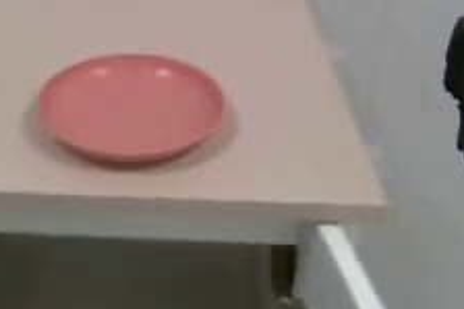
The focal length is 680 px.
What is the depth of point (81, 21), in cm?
78.8
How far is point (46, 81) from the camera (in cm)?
66.8
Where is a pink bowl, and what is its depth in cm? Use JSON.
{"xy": [129, 104], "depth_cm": 63.3}
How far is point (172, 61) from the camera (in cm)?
65.9
